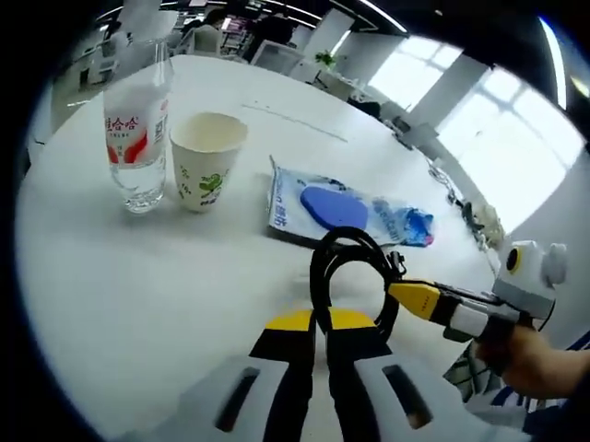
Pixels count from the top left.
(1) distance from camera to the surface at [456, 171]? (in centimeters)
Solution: approximately 191.1 centimeters
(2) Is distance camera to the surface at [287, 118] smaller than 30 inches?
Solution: yes
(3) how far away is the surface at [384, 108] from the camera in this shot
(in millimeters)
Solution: approximately 2400 millimeters
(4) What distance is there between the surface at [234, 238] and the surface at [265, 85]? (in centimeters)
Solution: approximately 60.1 centimeters
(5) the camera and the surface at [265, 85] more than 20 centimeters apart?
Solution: yes
